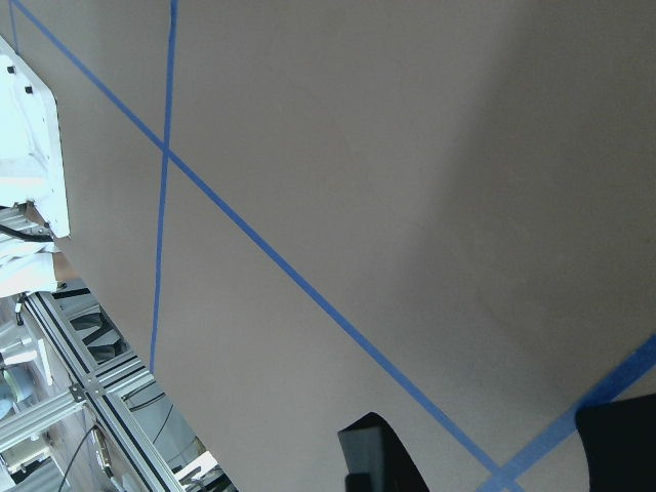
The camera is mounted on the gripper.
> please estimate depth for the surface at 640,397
23.4 centimeters
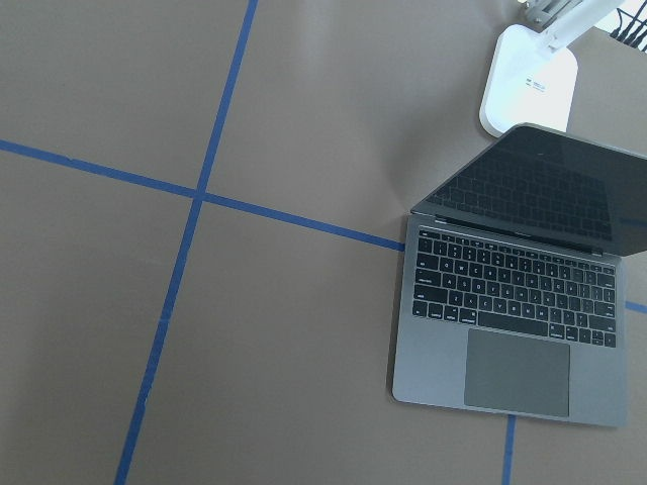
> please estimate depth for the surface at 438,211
54.8 centimeters
